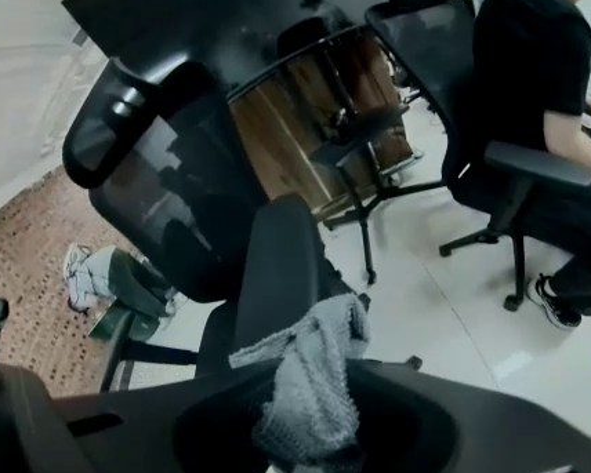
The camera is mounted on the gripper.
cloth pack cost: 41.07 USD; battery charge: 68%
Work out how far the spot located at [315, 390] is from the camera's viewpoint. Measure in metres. 0.072 meters
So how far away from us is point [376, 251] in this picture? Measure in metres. 1.109 meters
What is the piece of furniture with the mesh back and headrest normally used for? It is an office chair, normally used for sitting on at a desk.
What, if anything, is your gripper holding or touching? My gripper is holding a crumpled grey textured cloth.
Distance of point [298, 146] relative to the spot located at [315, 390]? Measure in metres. 1.248 meters
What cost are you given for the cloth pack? 41.07 USD
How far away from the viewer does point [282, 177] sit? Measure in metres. 1.284 meters
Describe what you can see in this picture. Your wrist camera shows a grey cloth at the gripper in front of black office chairs on a pale tiled floor, with a person in dark clothes seated on the right.
